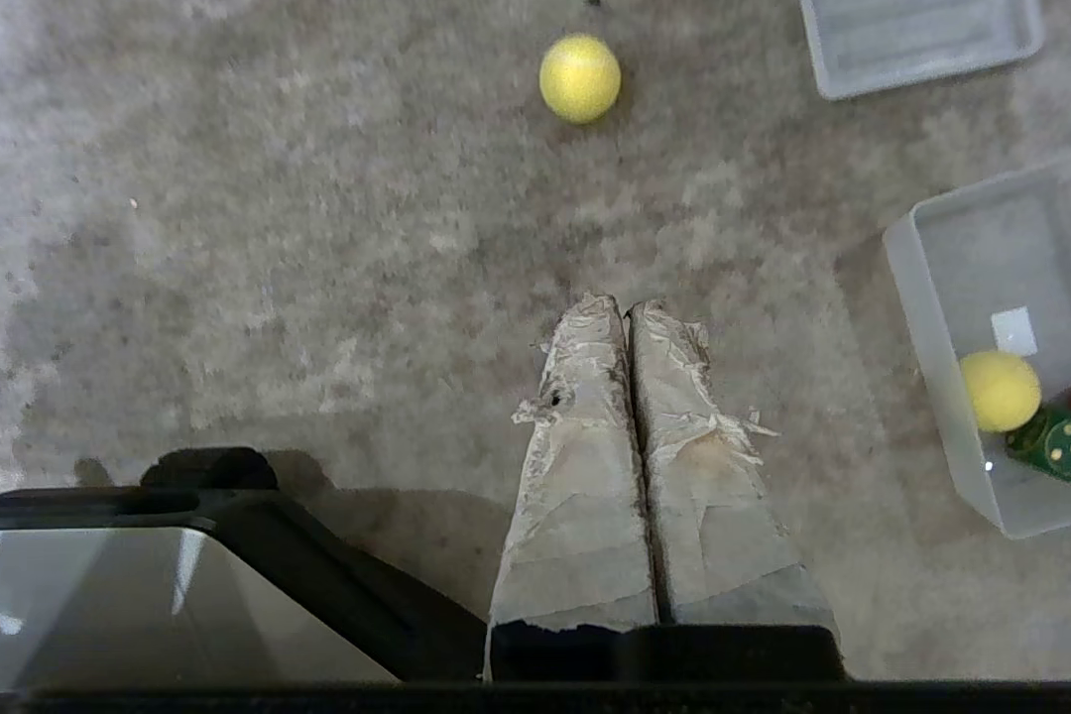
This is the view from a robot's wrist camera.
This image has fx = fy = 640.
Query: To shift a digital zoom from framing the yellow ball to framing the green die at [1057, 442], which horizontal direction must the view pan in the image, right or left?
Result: right
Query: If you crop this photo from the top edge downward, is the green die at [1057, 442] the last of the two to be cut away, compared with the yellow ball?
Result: yes
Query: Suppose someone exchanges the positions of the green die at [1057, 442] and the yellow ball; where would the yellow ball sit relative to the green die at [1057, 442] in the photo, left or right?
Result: right
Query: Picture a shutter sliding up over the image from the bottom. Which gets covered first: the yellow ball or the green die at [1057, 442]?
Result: the green die
